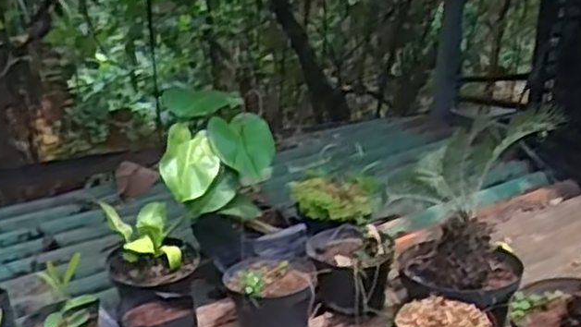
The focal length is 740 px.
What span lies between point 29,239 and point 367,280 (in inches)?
33.81

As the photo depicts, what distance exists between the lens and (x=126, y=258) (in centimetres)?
132.3

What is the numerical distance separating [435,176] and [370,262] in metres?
0.208

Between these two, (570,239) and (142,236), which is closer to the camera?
(142,236)

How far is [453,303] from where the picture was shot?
3.745 feet

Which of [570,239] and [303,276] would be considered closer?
[303,276]

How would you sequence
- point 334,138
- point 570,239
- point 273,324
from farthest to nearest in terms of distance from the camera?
point 334,138 → point 570,239 → point 273,324

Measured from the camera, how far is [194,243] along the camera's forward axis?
4.706 ft

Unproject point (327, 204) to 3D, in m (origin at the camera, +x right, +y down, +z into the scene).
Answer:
(0.074, 0.084, 1.487)

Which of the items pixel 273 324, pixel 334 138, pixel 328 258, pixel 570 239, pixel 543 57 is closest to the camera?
pixel 273 324

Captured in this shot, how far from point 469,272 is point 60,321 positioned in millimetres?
665

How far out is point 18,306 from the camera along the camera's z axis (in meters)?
1.439

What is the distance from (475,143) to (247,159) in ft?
1.314

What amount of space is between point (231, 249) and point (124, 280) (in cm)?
22.2

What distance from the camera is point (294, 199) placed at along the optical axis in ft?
4.986

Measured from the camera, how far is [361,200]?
150.9cm

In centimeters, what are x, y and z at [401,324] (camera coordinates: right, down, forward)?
(17.2, 25.1, 113.2)

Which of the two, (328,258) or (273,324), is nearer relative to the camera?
(273,324)

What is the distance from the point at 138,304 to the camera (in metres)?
1.283

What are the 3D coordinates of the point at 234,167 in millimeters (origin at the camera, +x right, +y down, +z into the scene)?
(-101, 8, 1331)

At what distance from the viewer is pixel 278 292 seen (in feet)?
4.258

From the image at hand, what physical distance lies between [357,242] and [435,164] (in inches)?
8.84

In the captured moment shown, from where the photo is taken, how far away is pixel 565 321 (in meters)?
1.112
